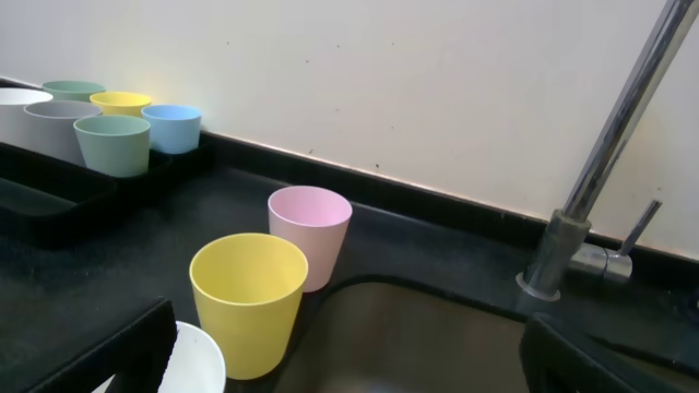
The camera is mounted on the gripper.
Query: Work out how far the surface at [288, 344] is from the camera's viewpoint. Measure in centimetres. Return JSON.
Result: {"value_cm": 29.1}
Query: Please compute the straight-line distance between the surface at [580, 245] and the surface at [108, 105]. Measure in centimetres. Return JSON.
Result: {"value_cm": 59.7}
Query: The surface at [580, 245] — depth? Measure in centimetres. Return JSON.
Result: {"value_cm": 36.7}
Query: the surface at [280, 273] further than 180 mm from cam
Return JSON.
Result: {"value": true}
